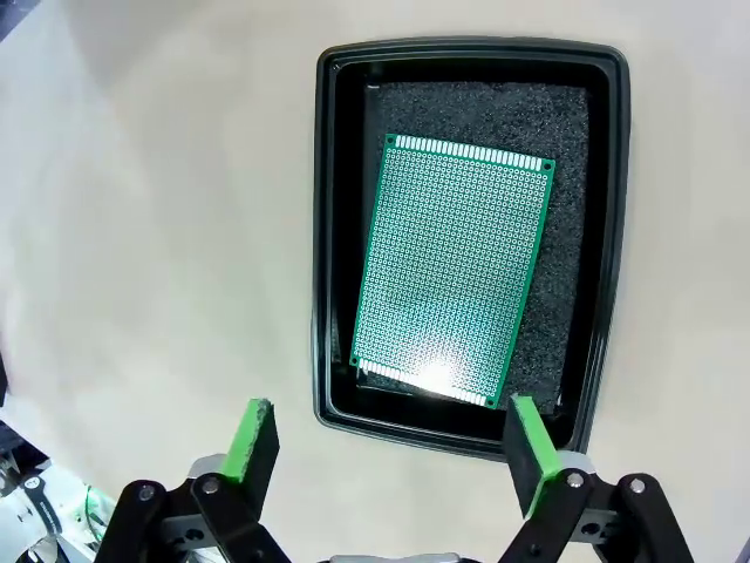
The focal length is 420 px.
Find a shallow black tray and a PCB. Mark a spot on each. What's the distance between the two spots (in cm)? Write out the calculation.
Shallow black tray: at (331, 233), depth ≈ 19.5 cm
PCB: at (456, 268), depth ≈ 19.6 cm
Gap in the image plane ≈ 6.1 cm
Depth gap = 19.6 - 19.5 = 0.1 cm
Distance = √(gap in the image plane² + depth gap²) = √(6.1² + 0.1²) = 6.1 cm
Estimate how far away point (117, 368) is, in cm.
31.8
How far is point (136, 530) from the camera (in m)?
0.076
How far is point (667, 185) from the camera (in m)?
0.161
